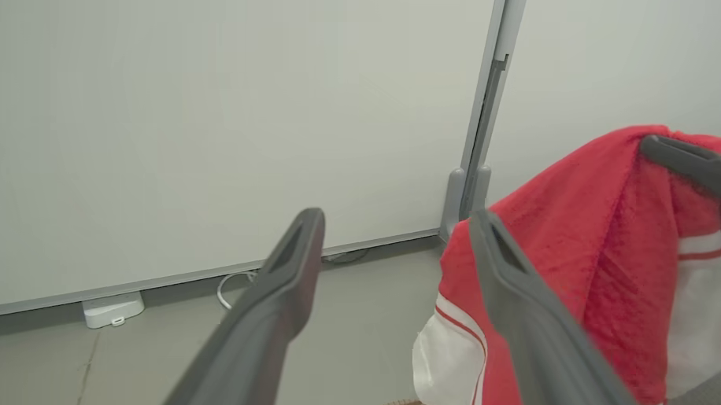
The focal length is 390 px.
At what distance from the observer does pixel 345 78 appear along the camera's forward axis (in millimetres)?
691

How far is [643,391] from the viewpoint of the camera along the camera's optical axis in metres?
0.169

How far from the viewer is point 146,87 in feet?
1.962

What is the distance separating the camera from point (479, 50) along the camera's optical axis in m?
0.754

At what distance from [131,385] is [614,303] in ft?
2.361

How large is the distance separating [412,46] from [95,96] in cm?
50.8

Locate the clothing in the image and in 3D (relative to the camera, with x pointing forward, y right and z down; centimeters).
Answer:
(598, 235), at (17.1, 11.3, 1.6)

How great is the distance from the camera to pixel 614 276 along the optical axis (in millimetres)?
172

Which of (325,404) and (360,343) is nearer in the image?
(325,404)

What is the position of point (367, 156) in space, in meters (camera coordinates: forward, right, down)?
(0.785, 0.018, -0.093)

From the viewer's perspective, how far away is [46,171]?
1.992ft

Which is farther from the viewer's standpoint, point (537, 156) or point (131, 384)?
point (537, 156)

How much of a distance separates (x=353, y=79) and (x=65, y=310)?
69.3 cm

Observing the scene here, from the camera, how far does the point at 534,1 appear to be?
0.734 meters

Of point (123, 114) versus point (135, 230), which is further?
point (135, 230)

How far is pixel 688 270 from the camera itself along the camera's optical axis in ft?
0.519

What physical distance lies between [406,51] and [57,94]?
0.537 meters

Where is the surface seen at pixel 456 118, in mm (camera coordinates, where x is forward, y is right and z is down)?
(816, 211, -184)
